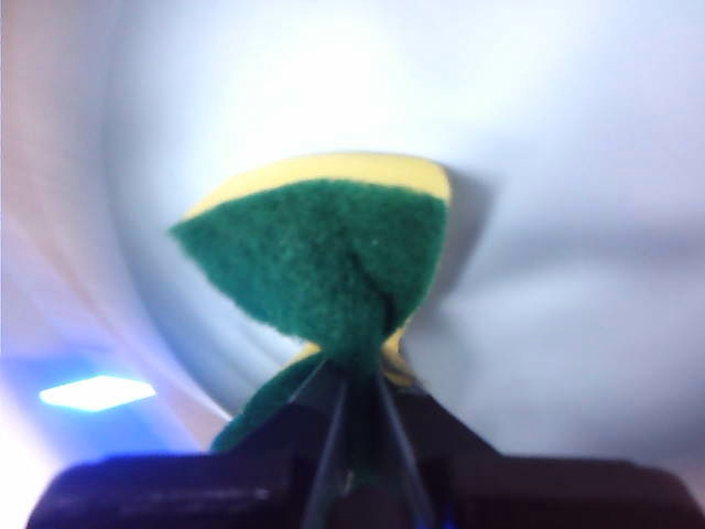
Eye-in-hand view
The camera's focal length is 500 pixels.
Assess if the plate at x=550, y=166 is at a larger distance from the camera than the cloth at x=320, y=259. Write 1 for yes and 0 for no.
1
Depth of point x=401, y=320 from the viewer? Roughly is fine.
6 inches.
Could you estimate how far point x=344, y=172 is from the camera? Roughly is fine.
7 inches.
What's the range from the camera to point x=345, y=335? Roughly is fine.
5 inches.
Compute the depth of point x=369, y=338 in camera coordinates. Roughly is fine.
5 inches.
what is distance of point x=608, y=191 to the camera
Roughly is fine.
6 inches.
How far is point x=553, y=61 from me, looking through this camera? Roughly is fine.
6 inches.
